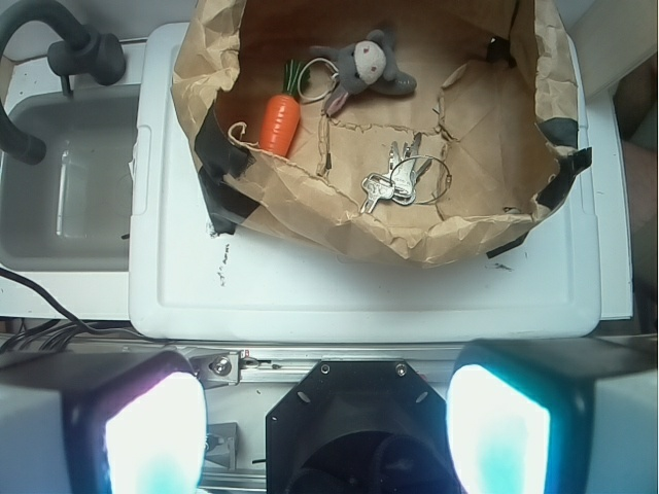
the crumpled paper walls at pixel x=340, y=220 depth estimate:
17.2 cm.
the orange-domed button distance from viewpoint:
Not in this picture.
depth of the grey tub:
30.9 cm.
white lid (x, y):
x=359, y=294
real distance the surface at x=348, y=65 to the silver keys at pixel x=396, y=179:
10.1 cm.
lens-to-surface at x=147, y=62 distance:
30.9 cm.
